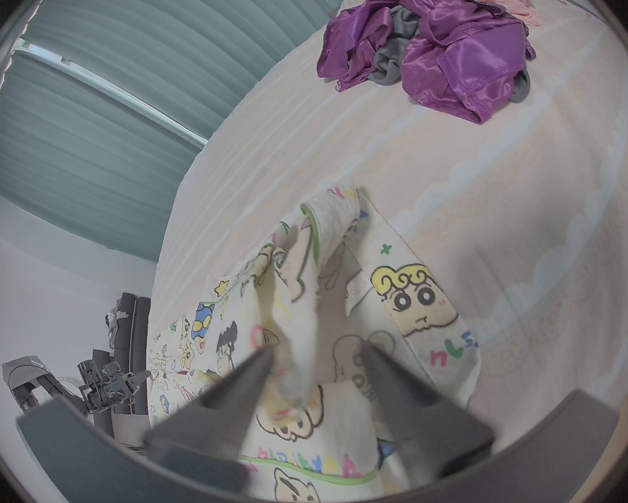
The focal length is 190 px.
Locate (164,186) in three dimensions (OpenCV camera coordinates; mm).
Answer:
(-1383, -597, 1393)

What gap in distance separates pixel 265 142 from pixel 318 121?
13.3 centimetres

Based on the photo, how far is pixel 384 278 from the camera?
106 millimetres

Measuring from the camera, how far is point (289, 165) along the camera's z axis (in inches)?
8.86

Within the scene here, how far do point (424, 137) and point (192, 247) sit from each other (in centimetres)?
45.0

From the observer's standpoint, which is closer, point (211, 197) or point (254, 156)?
point (254, 156)

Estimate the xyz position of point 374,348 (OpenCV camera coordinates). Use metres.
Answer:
(0.033, 0.052, 0.091)

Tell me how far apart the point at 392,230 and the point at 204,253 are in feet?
1.028

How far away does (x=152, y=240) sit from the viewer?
1.726 metres

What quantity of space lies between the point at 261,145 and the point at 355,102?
7.70 inches

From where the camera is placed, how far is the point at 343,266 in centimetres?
12.8

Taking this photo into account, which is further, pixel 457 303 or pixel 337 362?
pixel 337 362

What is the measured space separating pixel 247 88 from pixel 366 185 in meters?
1.577

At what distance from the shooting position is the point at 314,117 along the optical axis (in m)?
0.233

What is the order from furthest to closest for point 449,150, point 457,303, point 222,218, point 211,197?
point 211,197
point 222,218
point 449,150
point 457,303

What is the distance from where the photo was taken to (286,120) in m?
0.290

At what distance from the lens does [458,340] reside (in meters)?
0.072

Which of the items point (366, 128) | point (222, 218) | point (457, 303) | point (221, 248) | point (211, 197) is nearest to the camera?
point (457, 303)

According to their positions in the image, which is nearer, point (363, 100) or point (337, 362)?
point (337, 362)

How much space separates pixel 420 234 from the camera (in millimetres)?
103

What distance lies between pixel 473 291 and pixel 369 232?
0.241 ft

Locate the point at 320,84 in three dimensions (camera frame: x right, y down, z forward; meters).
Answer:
(0.012, -0.305, 0.272)

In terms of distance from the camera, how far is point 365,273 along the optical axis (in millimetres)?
117
